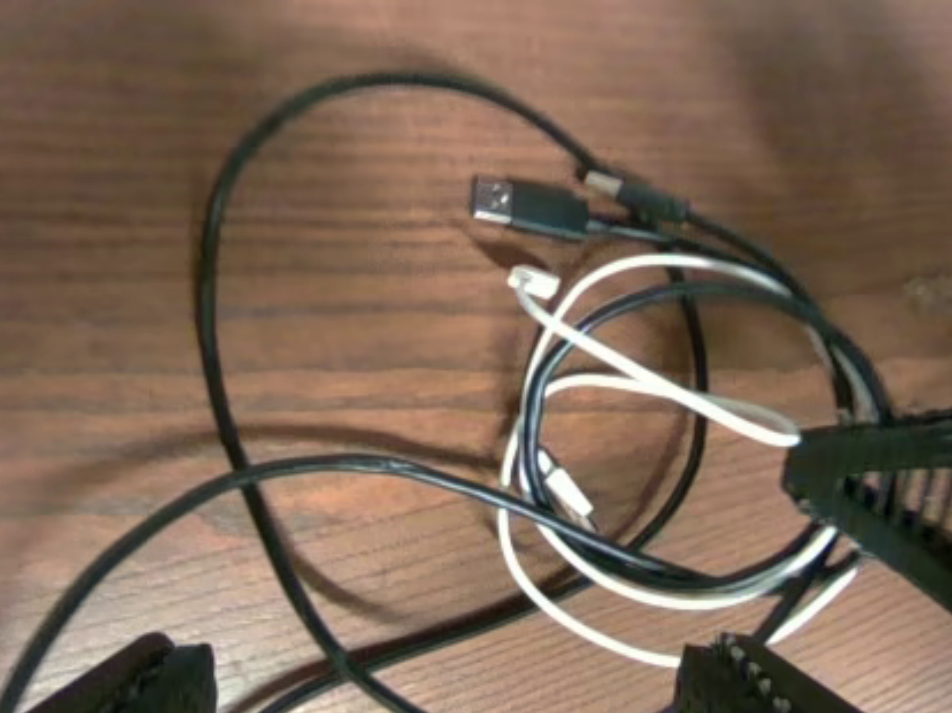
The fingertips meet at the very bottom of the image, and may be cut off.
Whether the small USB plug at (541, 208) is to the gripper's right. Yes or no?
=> Yes.
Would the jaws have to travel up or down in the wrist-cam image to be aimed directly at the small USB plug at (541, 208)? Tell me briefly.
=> Looks like up.
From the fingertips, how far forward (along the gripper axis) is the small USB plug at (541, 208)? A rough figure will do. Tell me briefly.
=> 18 centimeters along the approach axis.
